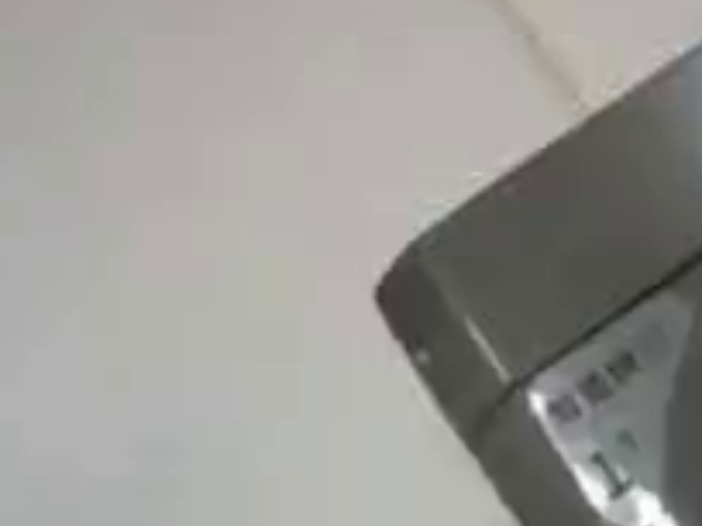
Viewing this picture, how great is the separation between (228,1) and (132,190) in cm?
33.7

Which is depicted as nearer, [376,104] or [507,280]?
[507,280]

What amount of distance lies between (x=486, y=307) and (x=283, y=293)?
902mm

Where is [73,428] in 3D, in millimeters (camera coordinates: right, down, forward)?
(-351, 222, 1607)

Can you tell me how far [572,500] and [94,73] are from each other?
52.98 inches

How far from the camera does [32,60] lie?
190.3 cm

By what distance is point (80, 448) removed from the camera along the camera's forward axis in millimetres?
1592

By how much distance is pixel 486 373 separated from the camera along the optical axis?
73.1cm

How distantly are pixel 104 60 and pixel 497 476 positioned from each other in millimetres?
1303

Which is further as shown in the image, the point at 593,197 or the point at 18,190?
the point at 18,190

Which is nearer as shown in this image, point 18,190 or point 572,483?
point 572,483

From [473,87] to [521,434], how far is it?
3.450 ft

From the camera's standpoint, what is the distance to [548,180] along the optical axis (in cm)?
76.1

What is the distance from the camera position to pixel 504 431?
2.369 ft

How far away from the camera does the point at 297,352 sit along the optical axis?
5.185 feet

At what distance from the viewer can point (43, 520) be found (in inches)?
61.23

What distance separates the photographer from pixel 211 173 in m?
1.741

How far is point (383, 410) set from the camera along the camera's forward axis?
1.512m

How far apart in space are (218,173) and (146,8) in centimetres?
32.2

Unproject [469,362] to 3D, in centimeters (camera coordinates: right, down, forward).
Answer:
(7.7, 6.4, 73.9)

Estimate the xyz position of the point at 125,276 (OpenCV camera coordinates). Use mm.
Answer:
(-295, 25, 1695)
